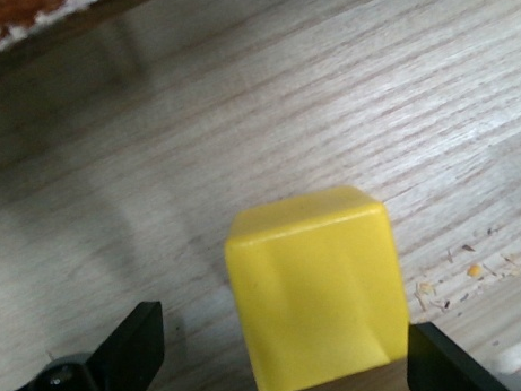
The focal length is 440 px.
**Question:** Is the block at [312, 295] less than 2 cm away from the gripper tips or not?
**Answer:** no

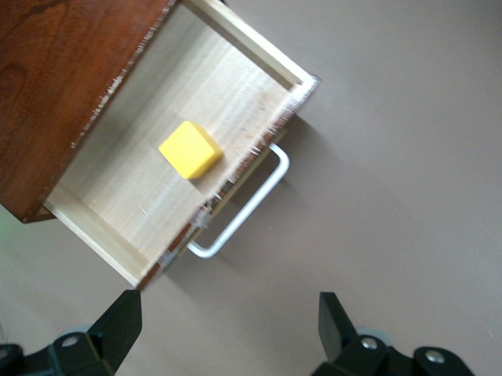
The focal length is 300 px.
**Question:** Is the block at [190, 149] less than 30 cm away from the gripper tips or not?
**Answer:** yes

